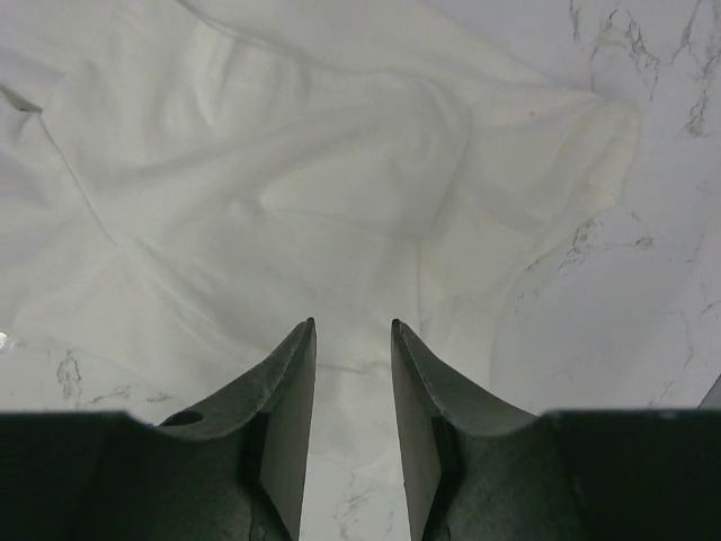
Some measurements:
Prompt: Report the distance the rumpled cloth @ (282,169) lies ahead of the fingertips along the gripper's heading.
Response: The along-axis distance from the fingertips to the rumpled cloth @ (282,169) works out to 10.0 cm.

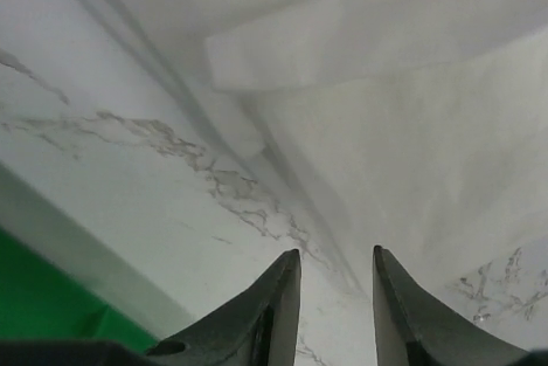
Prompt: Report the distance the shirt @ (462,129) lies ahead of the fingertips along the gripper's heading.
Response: The along-axis distance from the fingertips to the shirt @ (462,129) works out to 4.1 cm.

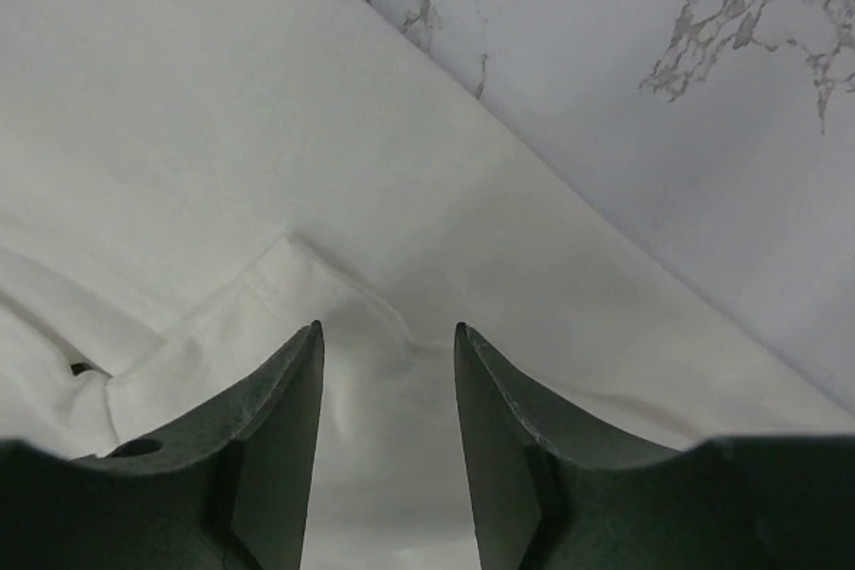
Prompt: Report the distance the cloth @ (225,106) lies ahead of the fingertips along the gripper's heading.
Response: The along-axis distance from the fingertips to the cloth @ (225,106) works out to 5.3 cm.

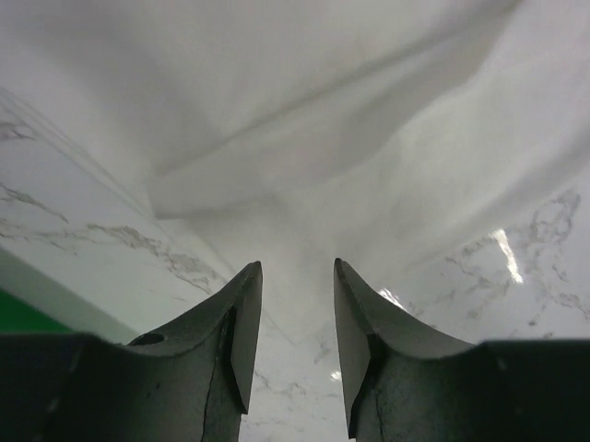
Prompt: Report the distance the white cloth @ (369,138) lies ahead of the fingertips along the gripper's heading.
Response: The along-axis distance from the fingertips to the white cloth @ (369,138) works out to 5.7 cm.

